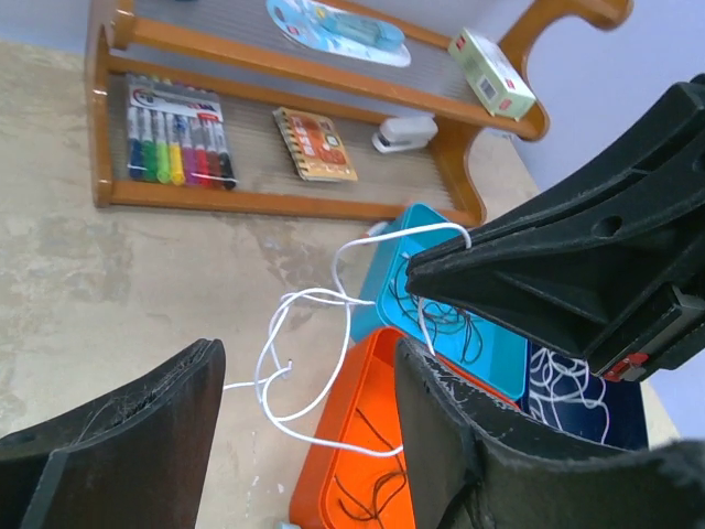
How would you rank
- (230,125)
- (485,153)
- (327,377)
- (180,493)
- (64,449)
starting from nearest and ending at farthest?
1. (64,449)
2. (180,493)
3. (327,377)
4. (230,125)
5. (485,153)

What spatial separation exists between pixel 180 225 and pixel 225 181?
0.200 ft

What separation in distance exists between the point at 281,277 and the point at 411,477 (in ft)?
1.223

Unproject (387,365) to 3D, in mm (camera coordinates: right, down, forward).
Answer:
(35, 104, 489)

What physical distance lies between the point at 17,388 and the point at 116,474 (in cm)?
31.7

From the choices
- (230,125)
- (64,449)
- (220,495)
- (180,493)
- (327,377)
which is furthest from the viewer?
(230,125)

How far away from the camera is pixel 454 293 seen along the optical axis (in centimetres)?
20.5

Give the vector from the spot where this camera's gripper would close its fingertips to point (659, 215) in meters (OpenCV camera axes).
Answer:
(0.111, -0.042, 0.005)

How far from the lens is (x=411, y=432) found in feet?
0.392

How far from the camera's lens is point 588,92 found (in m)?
0.837

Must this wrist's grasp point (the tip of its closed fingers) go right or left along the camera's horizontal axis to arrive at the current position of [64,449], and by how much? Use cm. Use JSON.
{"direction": "left", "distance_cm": 2.4}

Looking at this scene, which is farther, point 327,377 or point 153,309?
point 327,377

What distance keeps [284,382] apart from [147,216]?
0.201m

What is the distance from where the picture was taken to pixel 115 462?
71 mm

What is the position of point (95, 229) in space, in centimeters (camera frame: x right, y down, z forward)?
(-22.5, -3.0, 40.2)

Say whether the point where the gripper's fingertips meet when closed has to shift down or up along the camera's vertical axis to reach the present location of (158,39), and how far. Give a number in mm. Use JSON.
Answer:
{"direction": "up", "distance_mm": 187}

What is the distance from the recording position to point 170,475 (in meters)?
0.096

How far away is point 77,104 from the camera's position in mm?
459

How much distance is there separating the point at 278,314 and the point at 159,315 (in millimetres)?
109

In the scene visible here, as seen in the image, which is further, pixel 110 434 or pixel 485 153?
pixel 485 153

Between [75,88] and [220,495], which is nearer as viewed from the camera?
[220,495]

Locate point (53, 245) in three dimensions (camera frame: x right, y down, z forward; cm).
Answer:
(-24.7, -1.6, 37.7)

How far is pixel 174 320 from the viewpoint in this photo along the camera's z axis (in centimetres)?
39.9

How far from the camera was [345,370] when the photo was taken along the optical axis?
0.439m

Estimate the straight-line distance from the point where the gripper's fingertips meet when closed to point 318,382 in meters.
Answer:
0.306

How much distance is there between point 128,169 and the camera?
411 millimetres

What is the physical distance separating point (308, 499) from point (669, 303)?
0.281 meters
